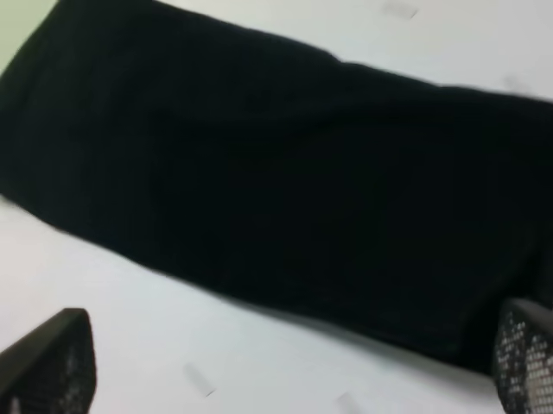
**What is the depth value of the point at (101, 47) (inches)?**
Approximately 20.1 in.

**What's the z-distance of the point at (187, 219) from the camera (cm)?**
Approximately 42.5 cm.

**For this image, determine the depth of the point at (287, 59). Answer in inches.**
Approximately 18.1 in.

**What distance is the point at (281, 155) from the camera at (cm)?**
Approximately 42.3 cm.

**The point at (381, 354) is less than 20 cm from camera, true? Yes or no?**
No.

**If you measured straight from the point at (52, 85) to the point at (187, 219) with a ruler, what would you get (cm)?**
Approximately 21.2 cm.

